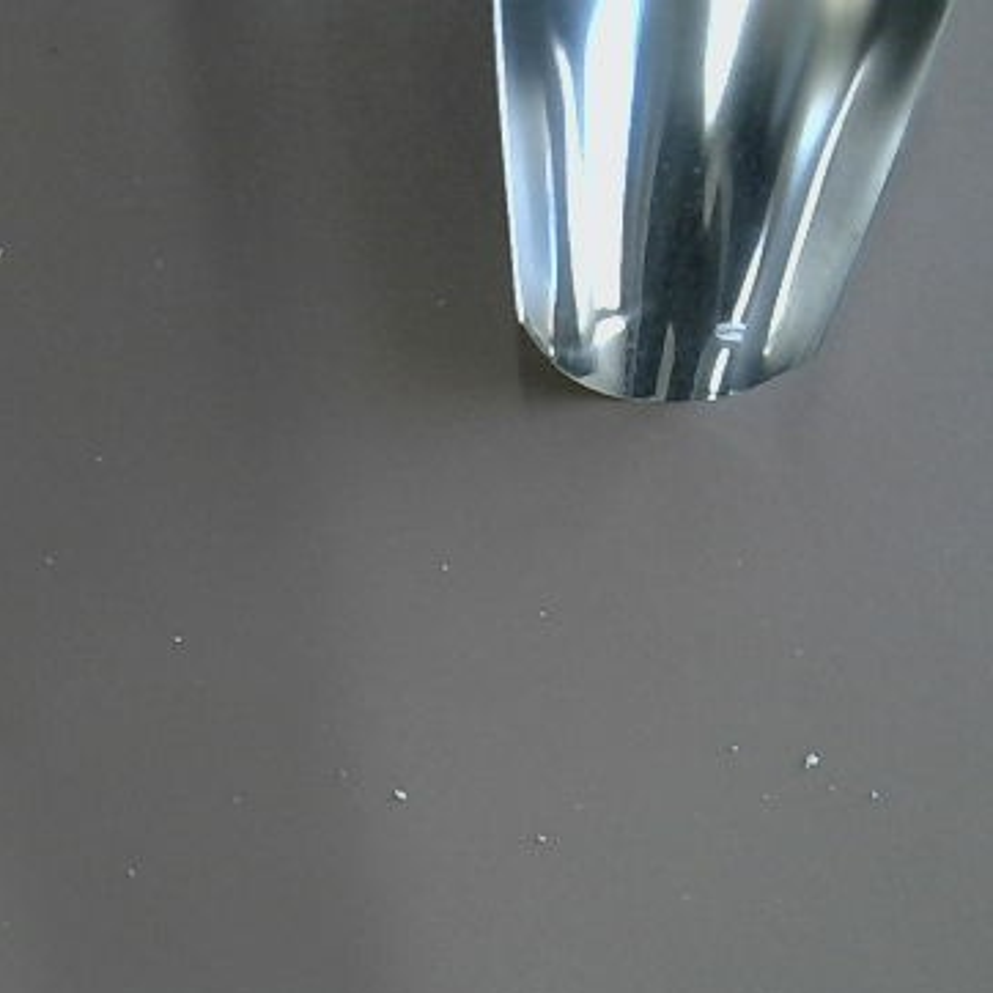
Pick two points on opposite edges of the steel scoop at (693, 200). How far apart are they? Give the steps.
True size ≈ 8.1 cm
Edges: (508, 200), (876, 200)
Size in the image = 876 - 508 = 368 px
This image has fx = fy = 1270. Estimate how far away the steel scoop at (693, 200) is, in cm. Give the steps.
Distance = focal length · true size / size in the image = 1270 · 8.1 / 368 = 28.0 cm
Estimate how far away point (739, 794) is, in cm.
31.7
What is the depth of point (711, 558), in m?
0.31
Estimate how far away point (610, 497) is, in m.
0.31
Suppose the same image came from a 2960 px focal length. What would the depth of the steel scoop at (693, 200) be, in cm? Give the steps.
Distance = focal length · true size / size in the image = 2960 · 8.1 / 368 = 65.2 cm
